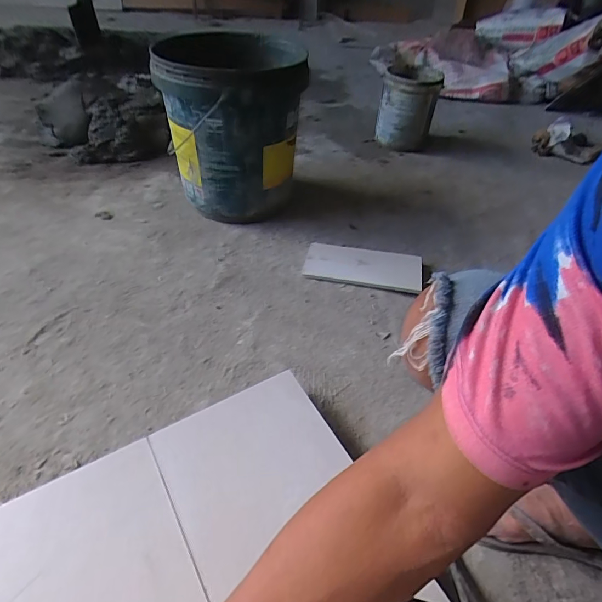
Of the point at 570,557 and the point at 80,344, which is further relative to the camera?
the point at 80,344

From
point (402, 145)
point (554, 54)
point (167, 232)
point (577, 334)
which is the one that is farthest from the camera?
point (554, 54)

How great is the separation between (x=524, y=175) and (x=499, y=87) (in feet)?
1.93

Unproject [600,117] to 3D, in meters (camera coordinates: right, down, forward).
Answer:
(1.072, -0.656, 1.470)

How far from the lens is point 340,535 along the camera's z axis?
27.7 cm

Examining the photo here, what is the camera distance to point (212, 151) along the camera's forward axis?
798 mm

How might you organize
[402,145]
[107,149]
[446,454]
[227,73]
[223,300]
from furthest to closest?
[402,145] > [107,149] > [223,300] > [227,73] > [446,454]

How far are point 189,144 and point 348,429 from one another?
599 millimetres

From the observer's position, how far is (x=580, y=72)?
132.6cm

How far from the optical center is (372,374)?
679mm

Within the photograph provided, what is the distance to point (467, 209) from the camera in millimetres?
1031

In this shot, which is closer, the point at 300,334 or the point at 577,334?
the point at 577,334

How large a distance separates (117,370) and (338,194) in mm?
641

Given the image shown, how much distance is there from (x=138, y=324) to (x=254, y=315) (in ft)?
0.66

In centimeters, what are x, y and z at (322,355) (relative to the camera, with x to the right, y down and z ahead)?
(3.6, 9.2, 69.8)

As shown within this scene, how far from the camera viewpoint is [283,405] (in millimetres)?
576

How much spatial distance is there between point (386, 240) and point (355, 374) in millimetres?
348

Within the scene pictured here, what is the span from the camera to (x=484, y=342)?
0.25 m

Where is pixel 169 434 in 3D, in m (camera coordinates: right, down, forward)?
(-0.173, 0.175, 0.538)

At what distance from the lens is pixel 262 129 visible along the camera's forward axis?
2.618 feet

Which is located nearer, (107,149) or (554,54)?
(107,149)

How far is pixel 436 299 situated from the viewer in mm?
297

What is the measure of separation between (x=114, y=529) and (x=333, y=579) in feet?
0.99
